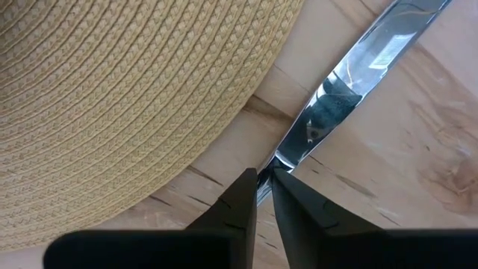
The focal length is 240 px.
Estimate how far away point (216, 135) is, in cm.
10.8
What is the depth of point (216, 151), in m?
0.111
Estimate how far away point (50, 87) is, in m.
0.098
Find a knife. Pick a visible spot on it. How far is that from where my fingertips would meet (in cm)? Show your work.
Where the fingertips would meet: pixel (264, 177), depth ≈ 10.9 cm
Knife: pixel (351, 83), depth ≈ 10.2 cm
Forward = object depth − fingertip depth = 10.2 − 10.9 = -0.7 cm
Right of the fingertips ≈ 3.6 cm
Down from the fingertips ≈ -4.1 cm
Straight-line distance = √(forward² + right² + down²) = √((-0.7)² + 3.6² + (-4.1)²) = 5.5 cm
